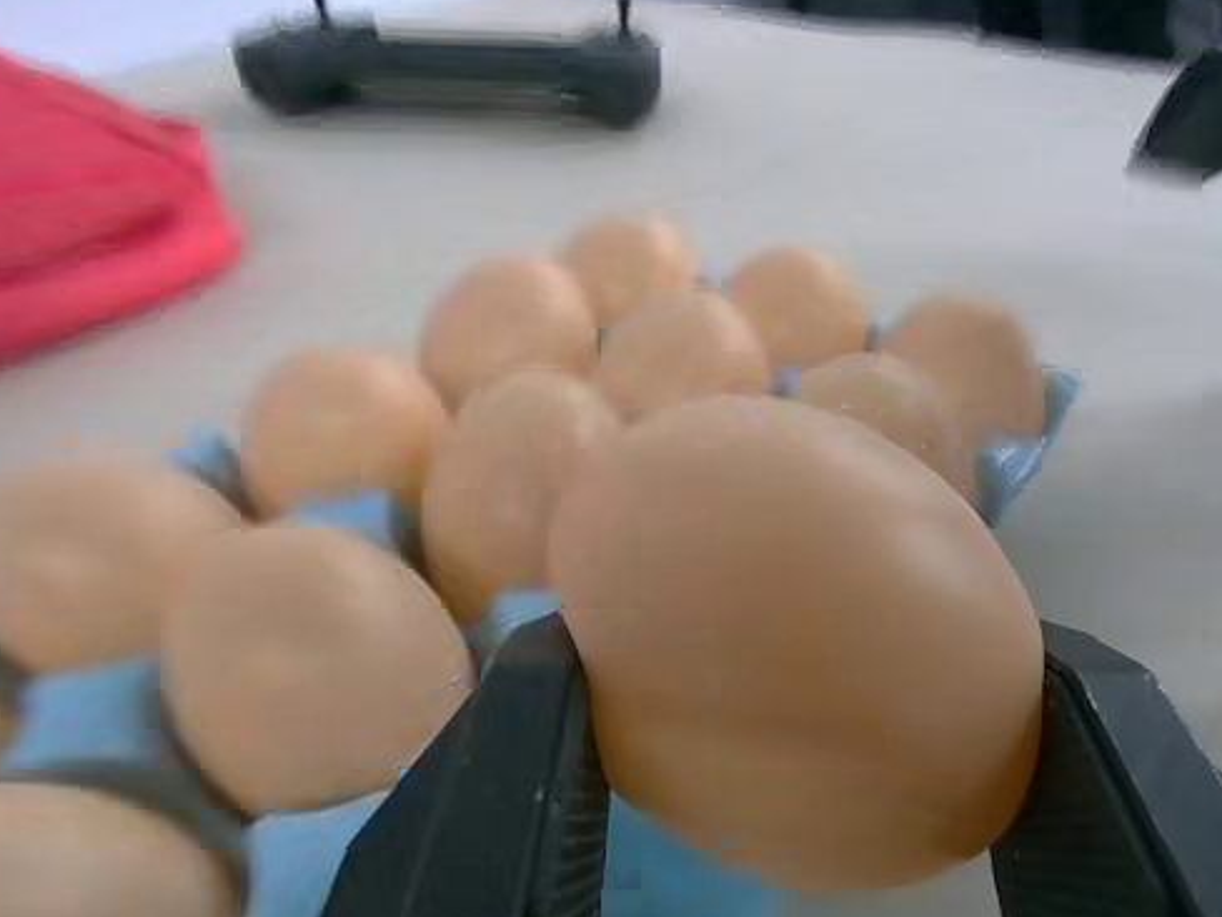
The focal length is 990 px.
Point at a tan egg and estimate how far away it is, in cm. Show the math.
Location: (802, 625)
Edges: (742, 398), (871, 885)
Size in pixels = sqrt((871 - 742)^2 + (885 - 398)^2) = 504 px
Real size ≈ 4.3 cm
Depth = focal length * real size / size in pixels = 990 * 4.3 / 504 = 8.4 cm
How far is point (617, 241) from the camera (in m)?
0.256
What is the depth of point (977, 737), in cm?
7.8
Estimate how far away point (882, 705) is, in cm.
7.7
